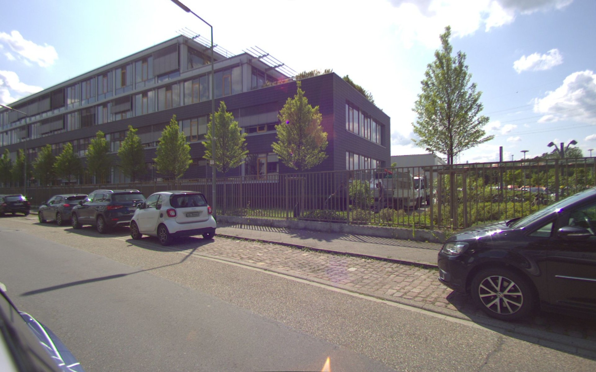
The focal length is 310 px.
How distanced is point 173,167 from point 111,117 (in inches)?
952

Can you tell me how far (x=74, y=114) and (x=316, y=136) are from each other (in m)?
43.0

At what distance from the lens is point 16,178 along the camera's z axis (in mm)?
32219

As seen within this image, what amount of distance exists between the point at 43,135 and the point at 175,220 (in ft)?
167

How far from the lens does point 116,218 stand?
1124cm

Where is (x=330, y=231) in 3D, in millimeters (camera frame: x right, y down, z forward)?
(1172, 1426, 9784)

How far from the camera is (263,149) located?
2470 cm

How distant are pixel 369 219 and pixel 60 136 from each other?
1922 inches

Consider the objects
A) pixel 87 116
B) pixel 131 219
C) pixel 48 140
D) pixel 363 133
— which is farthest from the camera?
pixel 48 140

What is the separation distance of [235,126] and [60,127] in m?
40.5

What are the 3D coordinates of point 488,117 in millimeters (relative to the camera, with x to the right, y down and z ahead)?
(5281, -1792, 8403)

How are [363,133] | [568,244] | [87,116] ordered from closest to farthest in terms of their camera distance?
1. [568,244]
2. [363,133]
3. [87,116]

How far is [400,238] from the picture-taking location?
8.33 meters

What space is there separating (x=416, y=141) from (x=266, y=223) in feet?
19.5

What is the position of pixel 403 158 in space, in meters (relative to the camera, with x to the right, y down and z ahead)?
(26.41, -6.23, 74.40)

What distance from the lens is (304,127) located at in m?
12.1

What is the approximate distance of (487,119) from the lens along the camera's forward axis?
8.60 m

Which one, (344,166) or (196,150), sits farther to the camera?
(196,150)

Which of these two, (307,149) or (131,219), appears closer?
(131,219)

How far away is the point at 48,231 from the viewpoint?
13053 mm

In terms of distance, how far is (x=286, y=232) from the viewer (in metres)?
10.2

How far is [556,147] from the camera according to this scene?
15.1 metres

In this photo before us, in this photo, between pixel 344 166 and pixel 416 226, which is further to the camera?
pixel 344 166
